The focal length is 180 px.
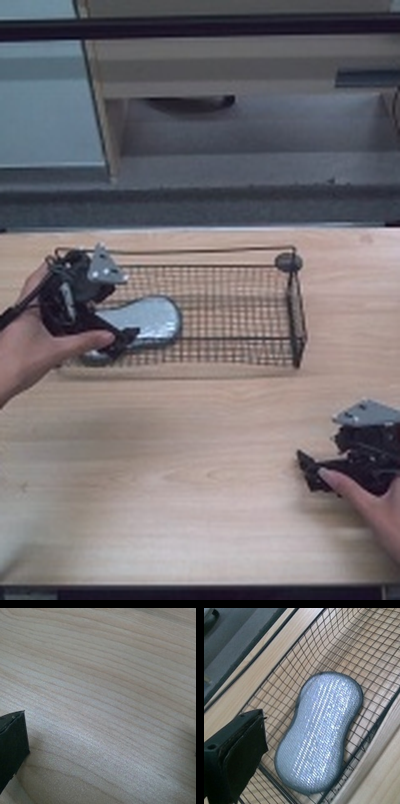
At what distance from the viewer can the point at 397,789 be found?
199 millimetres

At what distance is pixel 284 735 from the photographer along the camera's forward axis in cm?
26.9

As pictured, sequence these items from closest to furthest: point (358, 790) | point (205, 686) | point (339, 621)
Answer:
point (358, 790) < point (339, 621) < point (205, 686)

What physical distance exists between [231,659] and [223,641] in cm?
21.6

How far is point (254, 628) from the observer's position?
130.5 centimetres

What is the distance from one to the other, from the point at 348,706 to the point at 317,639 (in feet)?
0.53

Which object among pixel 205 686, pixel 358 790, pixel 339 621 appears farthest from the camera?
pixel 205 686

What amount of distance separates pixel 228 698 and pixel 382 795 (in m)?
0.33

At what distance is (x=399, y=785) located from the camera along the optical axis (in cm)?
19.9

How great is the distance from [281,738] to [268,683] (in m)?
0.12

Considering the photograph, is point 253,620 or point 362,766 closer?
point 362,766

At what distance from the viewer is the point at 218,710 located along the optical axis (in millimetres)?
381

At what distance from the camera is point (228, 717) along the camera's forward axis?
1.191 ft

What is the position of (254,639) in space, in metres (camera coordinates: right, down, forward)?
(-0.324, -0.459, 1.271)

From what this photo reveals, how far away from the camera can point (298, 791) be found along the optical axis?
0.770 feet

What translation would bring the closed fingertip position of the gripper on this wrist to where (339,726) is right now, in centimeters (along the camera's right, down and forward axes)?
(2.7, 2.1, 12.4)

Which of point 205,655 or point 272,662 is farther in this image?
point 205,655

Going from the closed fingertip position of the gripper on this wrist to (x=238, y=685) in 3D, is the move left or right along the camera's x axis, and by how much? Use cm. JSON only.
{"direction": "left", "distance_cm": 15.4}

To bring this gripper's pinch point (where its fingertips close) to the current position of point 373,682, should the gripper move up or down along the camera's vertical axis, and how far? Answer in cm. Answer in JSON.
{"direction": "up", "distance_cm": 4.3}

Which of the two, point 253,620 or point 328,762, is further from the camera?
point 253,620

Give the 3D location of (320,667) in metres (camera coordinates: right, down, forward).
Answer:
(0.033, -0.068, 0.311)

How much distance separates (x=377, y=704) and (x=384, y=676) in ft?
0.16

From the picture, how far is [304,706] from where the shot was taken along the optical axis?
26.5 centimetres

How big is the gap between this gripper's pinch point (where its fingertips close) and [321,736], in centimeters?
13.3

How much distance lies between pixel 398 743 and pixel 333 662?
0.17 meters

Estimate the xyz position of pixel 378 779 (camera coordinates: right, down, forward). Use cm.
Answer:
(9.5, 9.2, 21.0)

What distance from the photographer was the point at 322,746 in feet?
0.77
